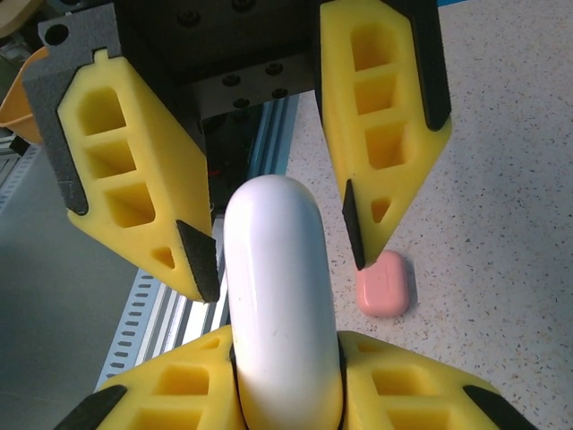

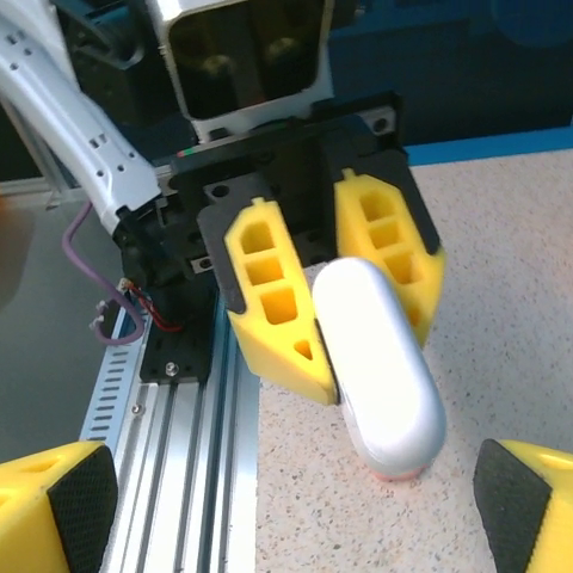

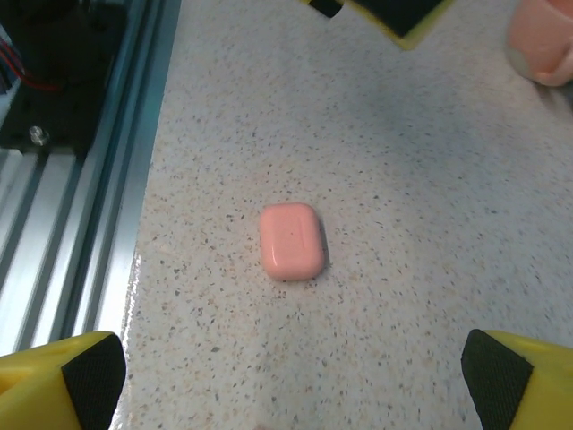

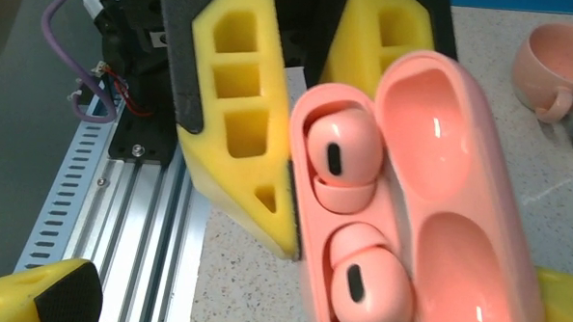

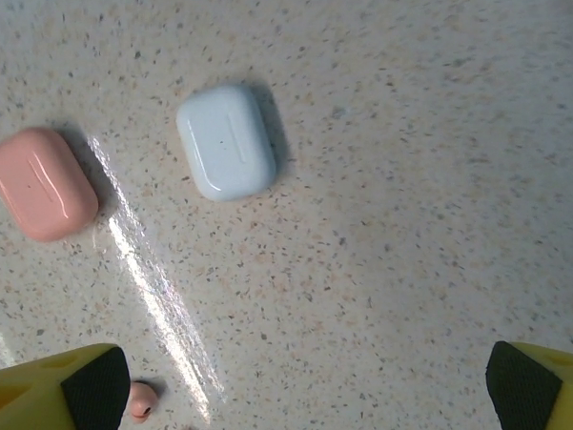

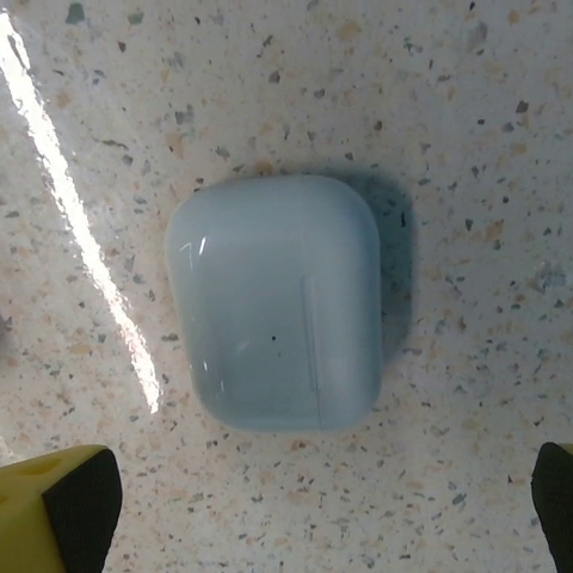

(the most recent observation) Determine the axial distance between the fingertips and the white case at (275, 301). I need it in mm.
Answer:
about 14 millimetres
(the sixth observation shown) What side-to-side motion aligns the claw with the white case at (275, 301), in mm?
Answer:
left: 10 millimetres
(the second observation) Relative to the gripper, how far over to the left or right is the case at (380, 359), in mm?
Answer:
right: 21 millimetres
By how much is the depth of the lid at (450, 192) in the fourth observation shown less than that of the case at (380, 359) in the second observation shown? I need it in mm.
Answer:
49 millimetres
